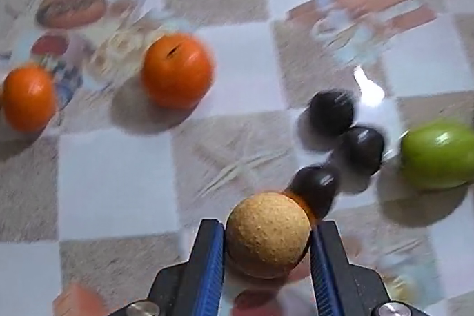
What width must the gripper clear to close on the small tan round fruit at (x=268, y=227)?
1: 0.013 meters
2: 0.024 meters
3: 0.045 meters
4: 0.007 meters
2: 0.024 meters

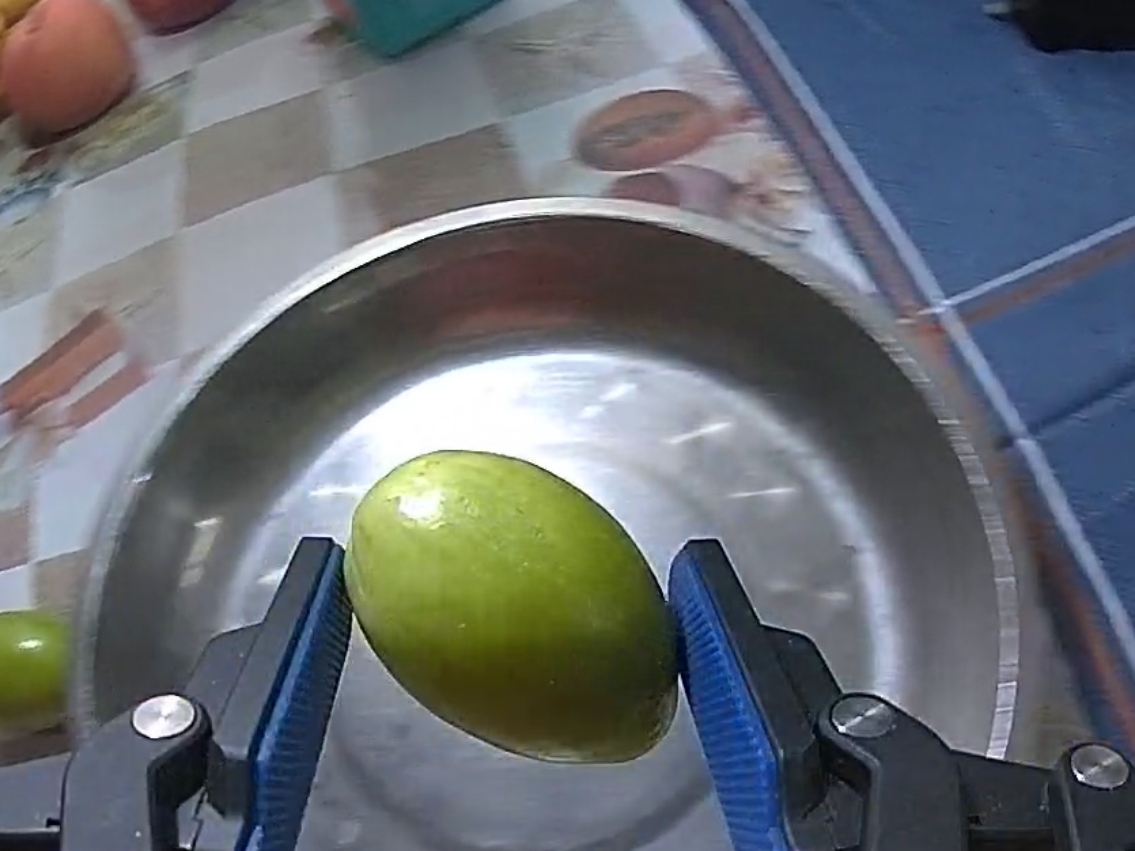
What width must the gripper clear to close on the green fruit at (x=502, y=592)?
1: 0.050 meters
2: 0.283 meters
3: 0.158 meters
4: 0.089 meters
1: 0.050 meters

